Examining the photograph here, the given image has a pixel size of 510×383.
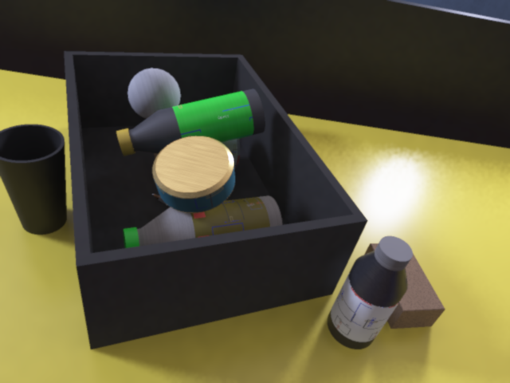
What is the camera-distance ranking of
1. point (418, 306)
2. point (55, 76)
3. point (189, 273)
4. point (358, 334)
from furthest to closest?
point (55, 76) > point (418, 306) > point (358, 334) > point (189, 273)

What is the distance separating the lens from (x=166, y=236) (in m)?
0.417

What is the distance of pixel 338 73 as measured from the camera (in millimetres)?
856

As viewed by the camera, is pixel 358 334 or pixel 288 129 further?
pixel 288 129

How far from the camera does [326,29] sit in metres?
0.799

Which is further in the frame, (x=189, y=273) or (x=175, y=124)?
(x=175, y=124)

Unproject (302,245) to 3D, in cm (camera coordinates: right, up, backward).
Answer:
(4.4, -5.0, -38.3)

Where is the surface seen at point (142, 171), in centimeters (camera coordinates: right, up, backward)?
(-15.9, 2.9, -57.6)

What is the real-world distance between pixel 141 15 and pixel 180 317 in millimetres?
621

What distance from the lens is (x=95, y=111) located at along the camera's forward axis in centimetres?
61.9

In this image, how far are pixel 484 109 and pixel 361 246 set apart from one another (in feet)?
1.909

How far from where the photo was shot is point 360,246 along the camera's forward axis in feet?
1.765

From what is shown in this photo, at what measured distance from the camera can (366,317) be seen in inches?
15.21

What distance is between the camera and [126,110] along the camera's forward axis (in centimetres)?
63.5

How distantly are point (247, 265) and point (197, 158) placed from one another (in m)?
0.128

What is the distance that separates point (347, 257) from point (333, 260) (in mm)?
17

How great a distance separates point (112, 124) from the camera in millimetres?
643
